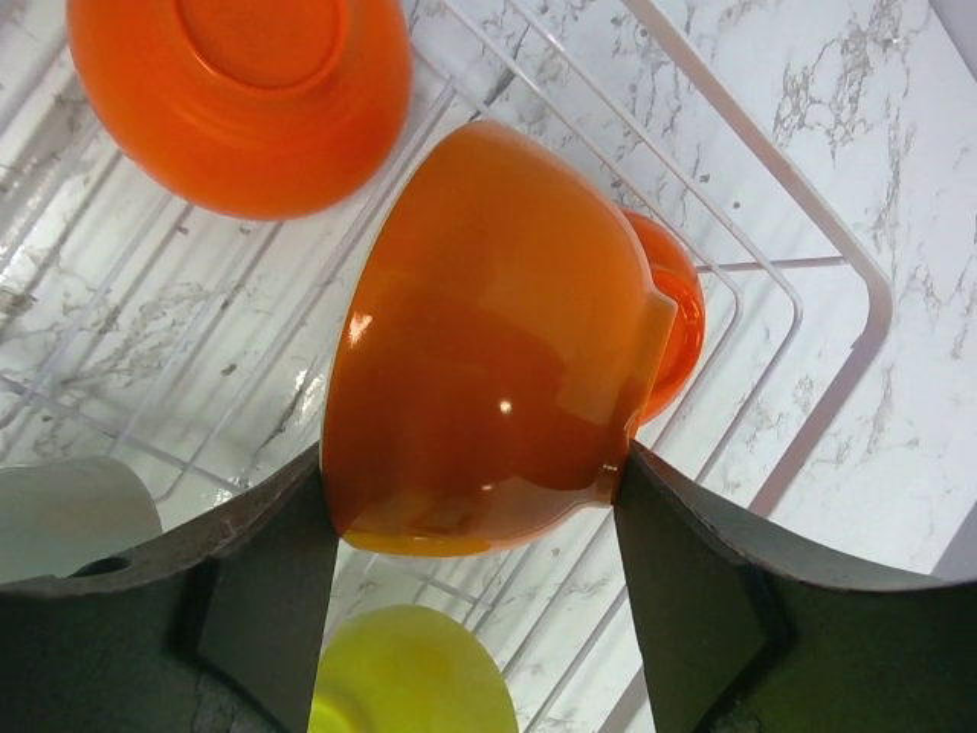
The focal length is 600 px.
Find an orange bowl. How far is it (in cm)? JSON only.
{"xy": [263, 107], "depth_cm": 17.3}
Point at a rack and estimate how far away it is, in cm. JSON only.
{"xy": [171, 329], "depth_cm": 24.4}
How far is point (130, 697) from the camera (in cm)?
6.1
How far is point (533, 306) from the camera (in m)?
0.116
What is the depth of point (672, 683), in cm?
9.9
